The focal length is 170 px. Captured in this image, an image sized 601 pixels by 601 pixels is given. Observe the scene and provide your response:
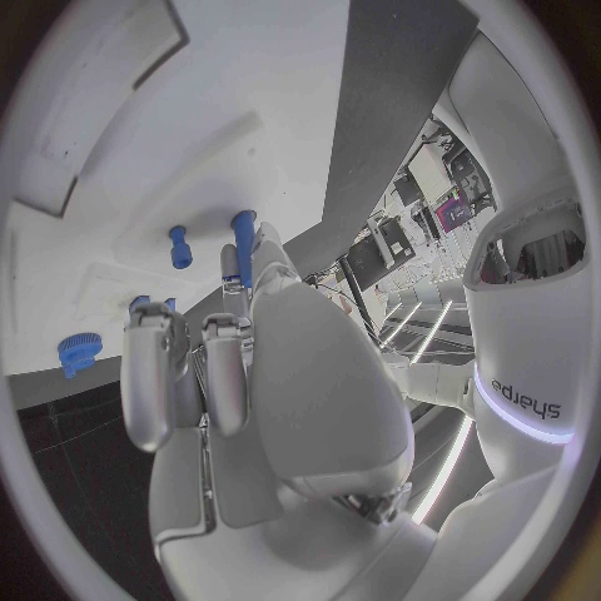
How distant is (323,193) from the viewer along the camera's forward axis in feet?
0.554

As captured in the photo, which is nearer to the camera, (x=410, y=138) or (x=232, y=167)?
(x=232, y=167)

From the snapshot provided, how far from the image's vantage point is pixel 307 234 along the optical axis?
25.6 cm

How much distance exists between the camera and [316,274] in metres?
0.620

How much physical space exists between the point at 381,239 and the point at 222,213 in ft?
4.126

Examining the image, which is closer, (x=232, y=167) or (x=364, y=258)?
(x=232, y=167)

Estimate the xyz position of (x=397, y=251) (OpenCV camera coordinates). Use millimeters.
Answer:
(822, -314, 1184)

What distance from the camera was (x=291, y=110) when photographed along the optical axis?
70 millimetres

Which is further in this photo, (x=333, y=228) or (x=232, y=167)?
(x=333, y=228)

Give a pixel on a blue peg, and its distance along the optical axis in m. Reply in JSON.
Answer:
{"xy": [241, 246], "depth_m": 0.119}

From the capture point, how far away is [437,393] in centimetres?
32.0

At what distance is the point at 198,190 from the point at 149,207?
0.029 meters

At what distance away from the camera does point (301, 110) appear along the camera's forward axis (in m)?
0.072

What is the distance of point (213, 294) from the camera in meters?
0.249

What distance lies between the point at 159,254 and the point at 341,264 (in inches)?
22.70

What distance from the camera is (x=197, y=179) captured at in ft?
0.246

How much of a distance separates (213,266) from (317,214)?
0.448ft

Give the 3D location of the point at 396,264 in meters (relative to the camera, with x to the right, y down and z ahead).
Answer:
(0.797, -0.221, 1.176)
